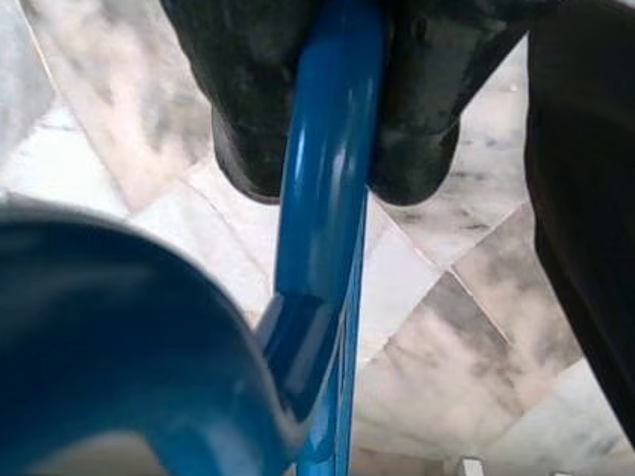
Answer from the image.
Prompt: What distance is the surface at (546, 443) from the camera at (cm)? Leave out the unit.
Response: 112.1

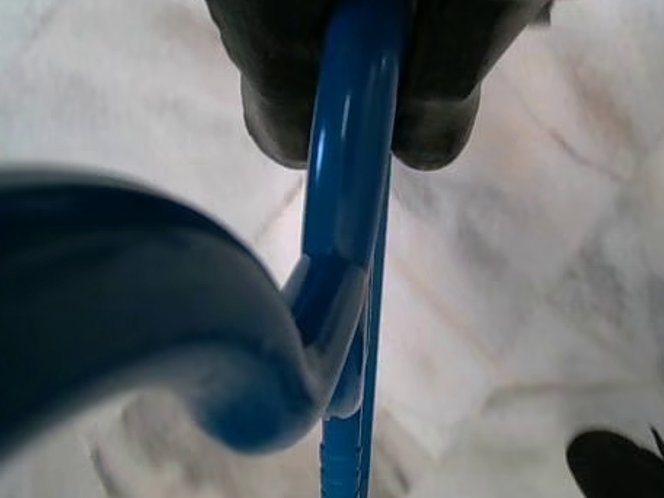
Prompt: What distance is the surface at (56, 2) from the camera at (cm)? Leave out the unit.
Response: 61.5

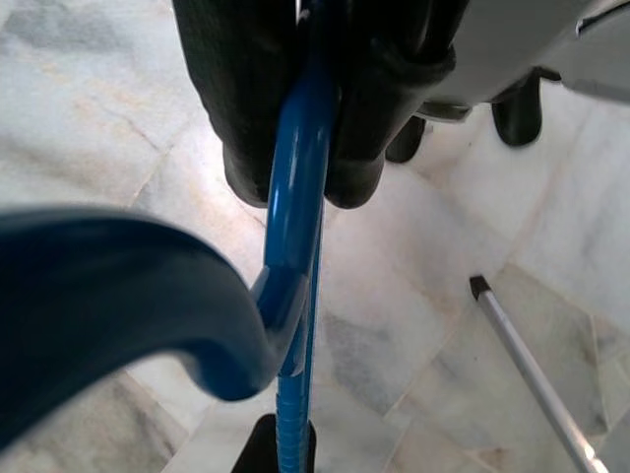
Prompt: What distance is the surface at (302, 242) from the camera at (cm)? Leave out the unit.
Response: 6.8

